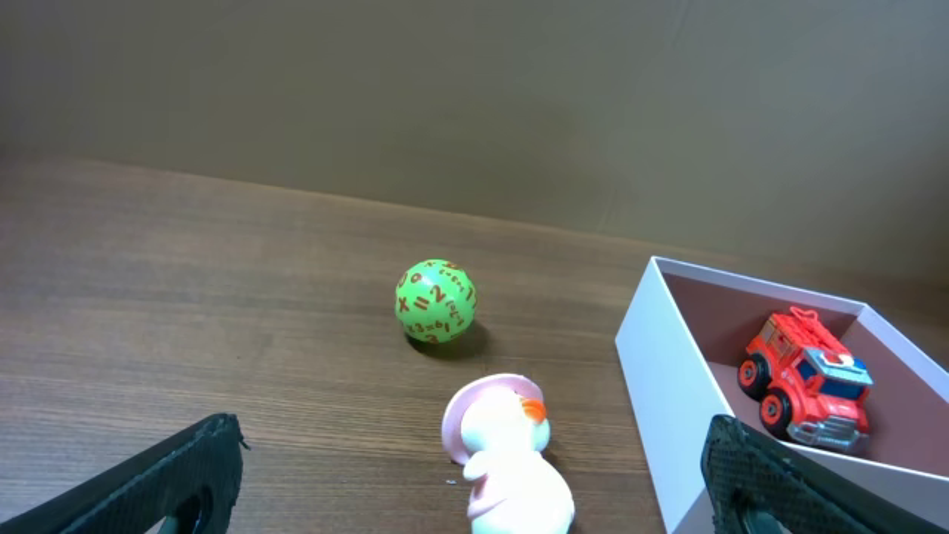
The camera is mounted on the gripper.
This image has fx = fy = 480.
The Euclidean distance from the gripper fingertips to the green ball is 26cm.
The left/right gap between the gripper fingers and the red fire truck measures 24cm right.
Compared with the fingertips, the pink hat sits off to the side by 2cm right.
